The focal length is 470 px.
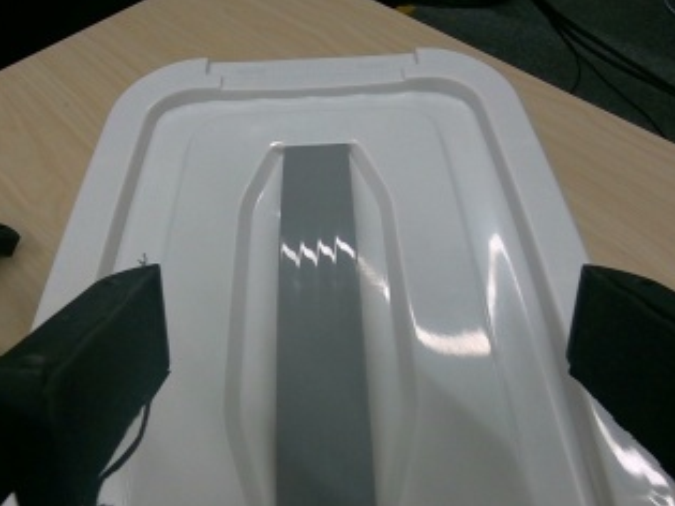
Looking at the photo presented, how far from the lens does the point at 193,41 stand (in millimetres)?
438

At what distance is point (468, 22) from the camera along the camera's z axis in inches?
60.03

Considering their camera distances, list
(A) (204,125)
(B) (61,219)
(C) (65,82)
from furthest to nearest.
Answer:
(C) (65,82) > (B) (61,219) > (A) (204,125)

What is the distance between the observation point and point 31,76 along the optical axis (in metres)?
0.416

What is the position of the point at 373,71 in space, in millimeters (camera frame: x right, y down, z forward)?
(17, -84, 215)

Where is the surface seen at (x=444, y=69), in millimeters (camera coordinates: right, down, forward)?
(49, -84, 214)

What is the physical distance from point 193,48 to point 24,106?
155 millimetres

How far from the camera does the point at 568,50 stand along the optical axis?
1444 millimetres

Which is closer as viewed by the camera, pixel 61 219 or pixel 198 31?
pixel 61 219

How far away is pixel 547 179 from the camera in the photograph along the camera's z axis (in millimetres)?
178

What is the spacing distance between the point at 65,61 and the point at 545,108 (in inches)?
16.93

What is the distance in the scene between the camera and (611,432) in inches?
5.24

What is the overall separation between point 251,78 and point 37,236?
0.209 m

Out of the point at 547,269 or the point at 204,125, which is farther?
the point at 204,125

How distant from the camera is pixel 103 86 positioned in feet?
1.327

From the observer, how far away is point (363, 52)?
42.5cm

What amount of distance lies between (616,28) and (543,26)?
0.229m
